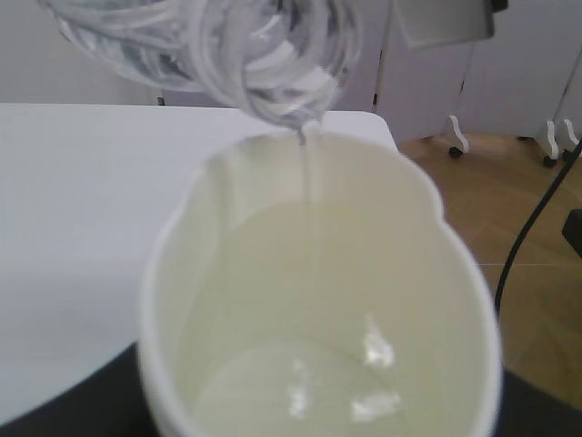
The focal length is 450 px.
### From this vantage point, how far off is the surface at (33, 41) in feet? A rough figure will do. Return JSON.
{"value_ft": 3}

### From this vantage point, how far off is the surface at (420, 89) in feet? A rough figure will do. Return JSON.
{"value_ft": 6}

### From this vantage point, how far off is the surface at (384, 103) in feet? A rough figure will do. Return JSON.
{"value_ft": 6}

